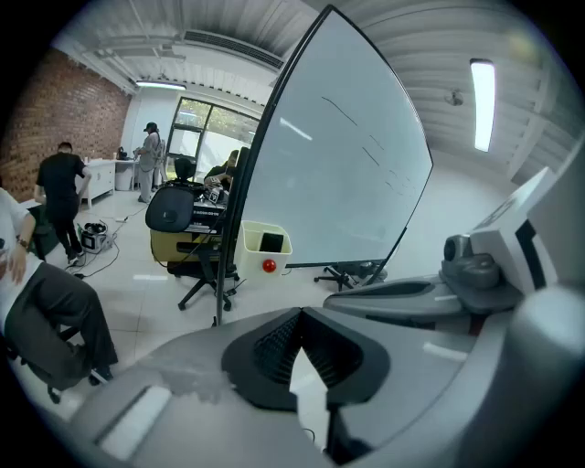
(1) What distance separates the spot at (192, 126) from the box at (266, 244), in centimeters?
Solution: Somewhere around 370.4 centimeters.
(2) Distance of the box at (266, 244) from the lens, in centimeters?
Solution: Roughly 34.5 centimeters from the viewpoint.
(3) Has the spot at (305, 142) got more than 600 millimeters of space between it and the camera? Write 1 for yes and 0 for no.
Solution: 0
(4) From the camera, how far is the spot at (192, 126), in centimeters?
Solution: Roughly 213.9 centimeters from the viewpoint.
